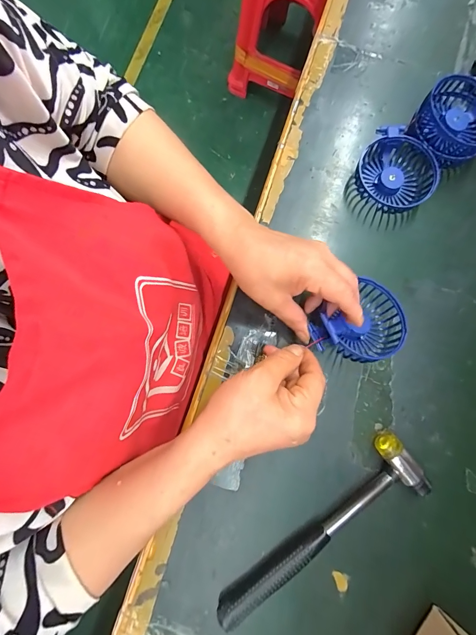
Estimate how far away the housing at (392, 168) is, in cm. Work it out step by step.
Edges: (354, 173), (440, 173)
Real span ≈ 10.2 cm
Apparent span = 440 - 354 = 86 px
Focal length ≈ 330 px
Distance from the camera = focal length · real span / apparent span = 330 · 10.2 / 86 = 39.1 cm
